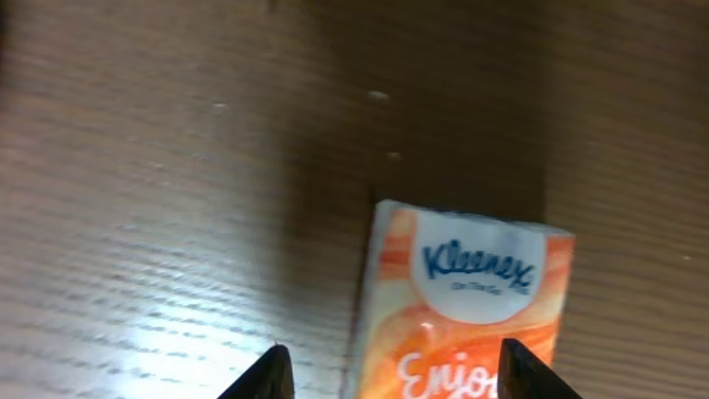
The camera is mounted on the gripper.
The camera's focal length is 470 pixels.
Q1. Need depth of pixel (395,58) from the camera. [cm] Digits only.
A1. 13.8

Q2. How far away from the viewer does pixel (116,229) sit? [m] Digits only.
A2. 0.134

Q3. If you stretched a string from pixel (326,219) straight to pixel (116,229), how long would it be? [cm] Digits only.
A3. 5.8

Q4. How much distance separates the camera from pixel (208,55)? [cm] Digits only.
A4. 13.4

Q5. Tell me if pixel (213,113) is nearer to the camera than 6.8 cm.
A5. Nope.

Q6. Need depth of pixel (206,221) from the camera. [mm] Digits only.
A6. 136

